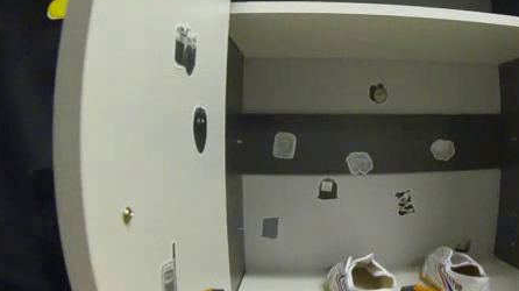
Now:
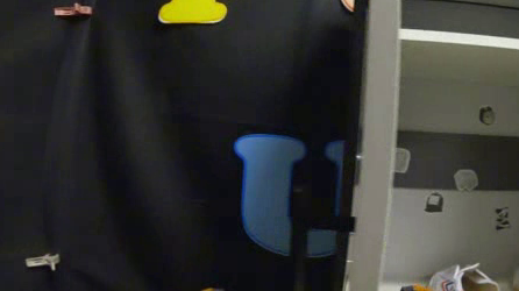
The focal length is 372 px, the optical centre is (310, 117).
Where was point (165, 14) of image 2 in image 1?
[53, 10]
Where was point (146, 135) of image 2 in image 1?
[39, 136]
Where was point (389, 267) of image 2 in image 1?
[286, 260]
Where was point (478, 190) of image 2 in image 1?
[375, 173]
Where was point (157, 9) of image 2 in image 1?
[46, 6]
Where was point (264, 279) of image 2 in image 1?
hidden
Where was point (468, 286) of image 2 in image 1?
[364, 279]
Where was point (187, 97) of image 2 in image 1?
hidden
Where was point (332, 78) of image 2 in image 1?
hidden
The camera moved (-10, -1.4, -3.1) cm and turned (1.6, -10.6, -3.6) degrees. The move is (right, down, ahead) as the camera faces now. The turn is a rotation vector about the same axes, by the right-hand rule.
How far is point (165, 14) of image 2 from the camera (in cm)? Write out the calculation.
In image 1: (53, 10)
Lens distortion: too large to triangulate
Depth ≈ 89.9 cm
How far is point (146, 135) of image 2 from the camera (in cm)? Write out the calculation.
In image 1: (39, 136)
Lens distortion: too large to triangulate
Depth ≈ 84.5 cm
